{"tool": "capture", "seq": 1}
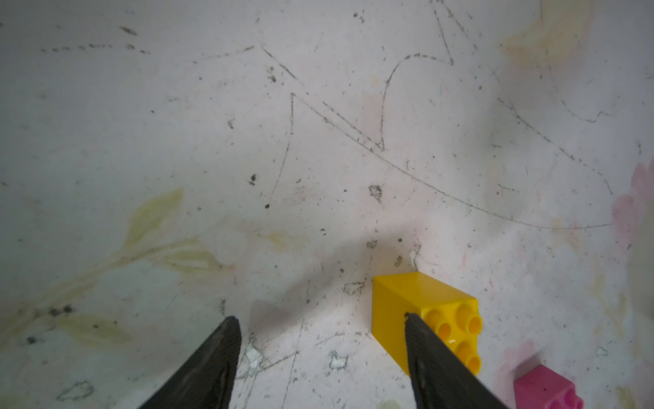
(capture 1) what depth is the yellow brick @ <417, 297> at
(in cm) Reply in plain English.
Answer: The yellow brick @ <417, 297> sits about 10.4 centimetres away.
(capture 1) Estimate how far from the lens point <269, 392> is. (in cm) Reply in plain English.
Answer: It's 11.4 centimetres away.
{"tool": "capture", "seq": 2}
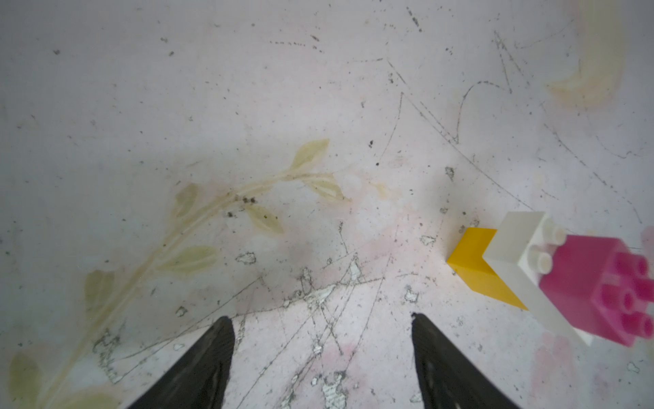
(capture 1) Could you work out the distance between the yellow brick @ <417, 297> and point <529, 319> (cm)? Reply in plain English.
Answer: Best guess: 13.6 centimetres.
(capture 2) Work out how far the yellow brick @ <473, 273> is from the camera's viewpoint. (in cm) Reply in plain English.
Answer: Approximately 15.0 centimetres.
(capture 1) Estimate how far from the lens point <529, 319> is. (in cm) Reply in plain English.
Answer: About 17.0 centimetres from the camera.
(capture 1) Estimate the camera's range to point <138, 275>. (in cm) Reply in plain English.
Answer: Maybe 9.6 centimetres.
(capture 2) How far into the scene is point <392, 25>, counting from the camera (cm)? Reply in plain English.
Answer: About 16.5 centimetres.
